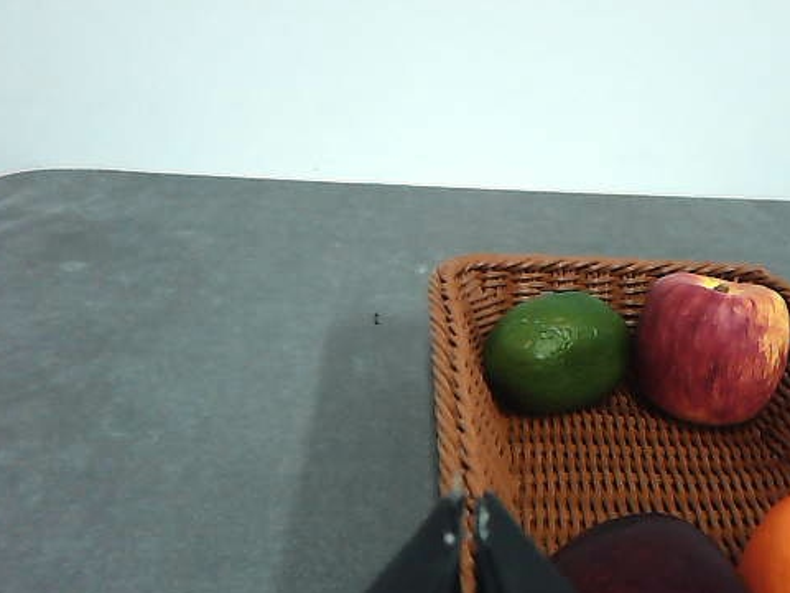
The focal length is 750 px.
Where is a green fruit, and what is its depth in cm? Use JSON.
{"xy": [558, 348], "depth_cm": 34.3}
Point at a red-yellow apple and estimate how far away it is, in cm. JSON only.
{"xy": [711, 335], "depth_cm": 33.7}
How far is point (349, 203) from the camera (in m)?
0.68
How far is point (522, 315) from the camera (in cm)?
35.3
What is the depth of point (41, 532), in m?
0.30
